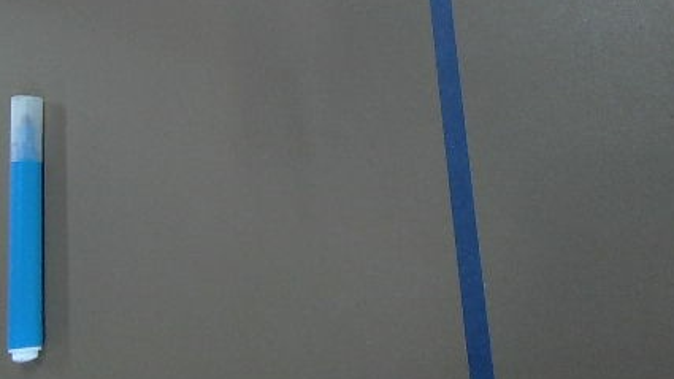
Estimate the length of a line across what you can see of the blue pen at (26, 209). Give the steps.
Actual size ≈ 13.4 cm
Edges: (26, 95), (26, 360)
Size in pixels = 360 - 95 = 265 px
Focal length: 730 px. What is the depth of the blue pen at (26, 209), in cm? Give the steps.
Distance = focal length * actual size / size in pixels = 730 * 13.4 / 265 = 36.9 cm
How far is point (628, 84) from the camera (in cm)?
30.8
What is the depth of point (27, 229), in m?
0.370
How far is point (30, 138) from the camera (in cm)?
38.2
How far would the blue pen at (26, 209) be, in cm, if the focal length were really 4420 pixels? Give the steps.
Distance = focal length * actual size / size in pixels = 4420 * 13.4 / 265 = 223.5 cm
